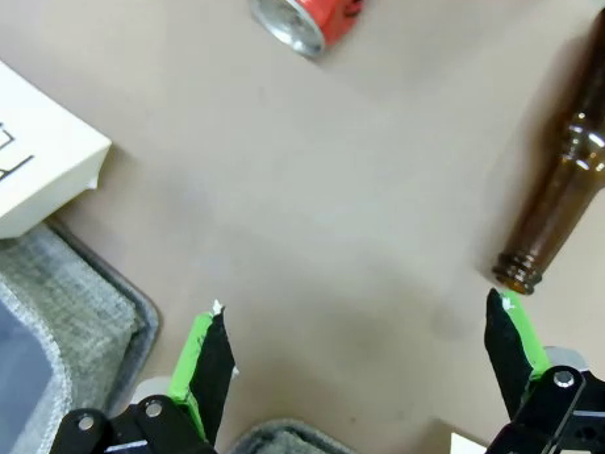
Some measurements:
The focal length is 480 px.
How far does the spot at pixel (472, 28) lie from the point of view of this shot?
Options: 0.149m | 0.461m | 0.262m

0.262m

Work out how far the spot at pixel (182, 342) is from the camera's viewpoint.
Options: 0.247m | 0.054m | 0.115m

0.247m

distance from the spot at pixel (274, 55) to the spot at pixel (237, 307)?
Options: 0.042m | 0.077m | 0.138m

0.138m

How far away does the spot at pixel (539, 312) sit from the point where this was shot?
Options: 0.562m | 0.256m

0.256m

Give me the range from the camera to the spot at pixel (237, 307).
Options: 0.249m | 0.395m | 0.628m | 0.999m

0.249m

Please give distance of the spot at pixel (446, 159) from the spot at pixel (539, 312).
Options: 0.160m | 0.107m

0.107m

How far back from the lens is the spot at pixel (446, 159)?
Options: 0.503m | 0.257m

0.257m

